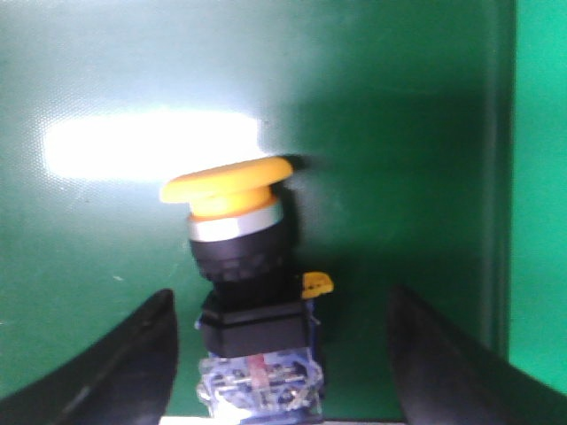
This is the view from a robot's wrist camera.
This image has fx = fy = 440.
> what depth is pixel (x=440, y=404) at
Approximately 8.4 cm
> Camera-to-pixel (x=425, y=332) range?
Approximately 9.1 cm
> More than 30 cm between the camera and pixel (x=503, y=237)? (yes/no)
No
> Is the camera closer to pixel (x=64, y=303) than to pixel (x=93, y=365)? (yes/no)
No
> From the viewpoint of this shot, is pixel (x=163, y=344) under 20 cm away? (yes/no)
Yes
